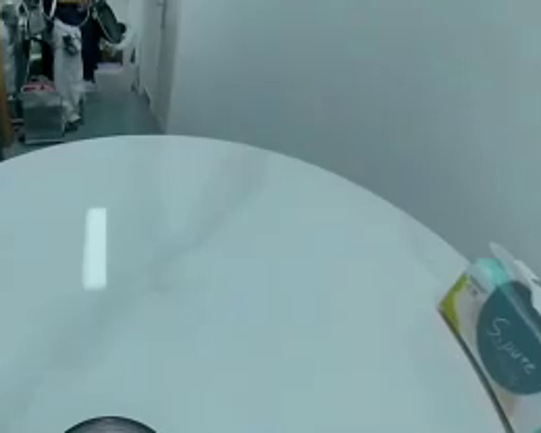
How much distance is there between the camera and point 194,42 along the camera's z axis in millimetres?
1688

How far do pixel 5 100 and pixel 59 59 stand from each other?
21.88 inches

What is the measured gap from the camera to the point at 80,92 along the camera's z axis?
2306 mm

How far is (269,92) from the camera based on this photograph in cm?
97.8

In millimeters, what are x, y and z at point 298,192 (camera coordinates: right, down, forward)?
(27, -23, 340)

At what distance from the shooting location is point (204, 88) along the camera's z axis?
1526 mm

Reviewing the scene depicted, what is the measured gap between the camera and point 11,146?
5.876ft

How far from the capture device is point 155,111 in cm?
293.1

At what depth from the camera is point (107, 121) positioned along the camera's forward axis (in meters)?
2.616

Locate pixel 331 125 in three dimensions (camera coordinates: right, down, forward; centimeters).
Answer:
(13.2, -18.8, 73.5)

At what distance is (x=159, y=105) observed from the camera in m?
2.699

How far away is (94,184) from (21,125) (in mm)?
2464

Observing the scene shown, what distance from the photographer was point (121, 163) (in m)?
0.253

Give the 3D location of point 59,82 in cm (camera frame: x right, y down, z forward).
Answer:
(-148.3, -117.4, 213.9)

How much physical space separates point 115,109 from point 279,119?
8.752 ft

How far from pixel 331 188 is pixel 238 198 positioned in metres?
0.151

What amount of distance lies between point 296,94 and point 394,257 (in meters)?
0.646
